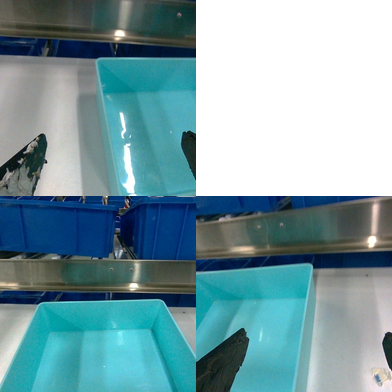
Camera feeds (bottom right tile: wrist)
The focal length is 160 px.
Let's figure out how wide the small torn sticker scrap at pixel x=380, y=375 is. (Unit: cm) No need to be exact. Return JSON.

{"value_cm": 3}

